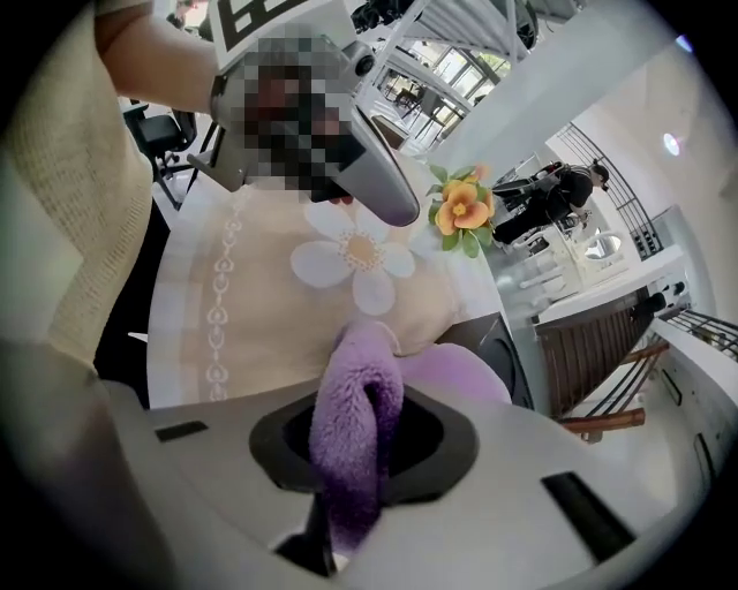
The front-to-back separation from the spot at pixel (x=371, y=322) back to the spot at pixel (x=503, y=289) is 138 cm.
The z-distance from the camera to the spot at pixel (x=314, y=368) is 15 cm.
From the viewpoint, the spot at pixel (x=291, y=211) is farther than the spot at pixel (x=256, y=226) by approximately 3 cm.
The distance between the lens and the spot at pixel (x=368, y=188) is 10 cm.
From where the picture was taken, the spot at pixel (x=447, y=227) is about 18 cm away.
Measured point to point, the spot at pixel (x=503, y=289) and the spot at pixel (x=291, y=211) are 205 cm apart.
